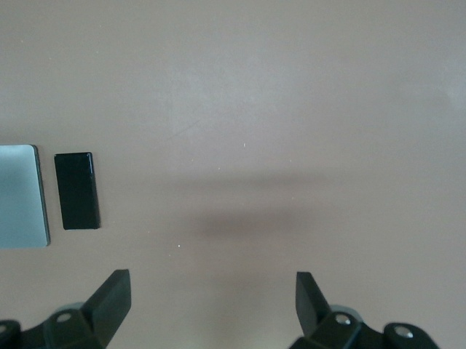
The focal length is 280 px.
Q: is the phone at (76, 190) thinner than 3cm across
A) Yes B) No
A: B)
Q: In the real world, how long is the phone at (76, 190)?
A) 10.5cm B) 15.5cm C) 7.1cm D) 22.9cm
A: B)
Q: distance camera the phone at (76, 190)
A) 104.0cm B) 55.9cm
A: B)
